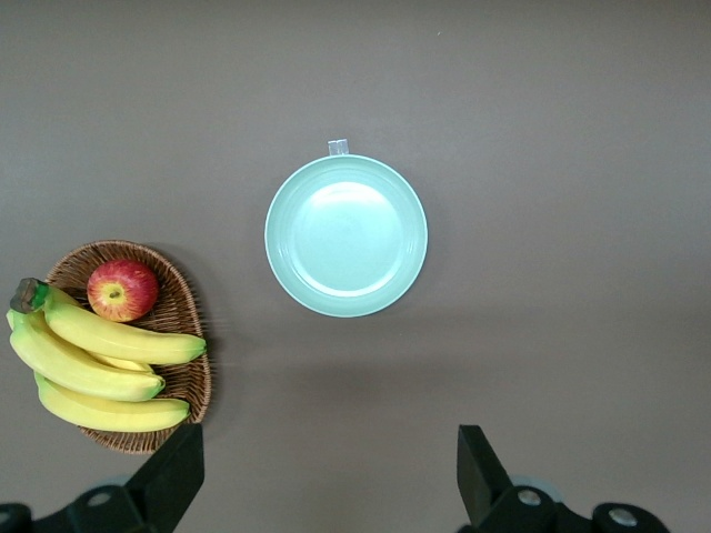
The surface at column 84, row 92 has a depth from the camera of 54.1 cm.
As the crow flies, the surface at column 224, row 406 to the surface at column 583, row 153 is 56.5 cm.
Of the surface at column 583, row 153 and the surface at column 127, row 516, the one nearer the lens is the surface at column 127, row 516.
The surface at column 224, row 406 lies at roughly 57.9 cm from the camera.
Along the camera's viewing axis, the surface at column 549, row 225 is 53.6 cm out.
The estimated depth of the surface at column 226, row 230 from the camera is 55.3 cm.
The depth of the surface at column 649, row 137 is 51.9 cm.
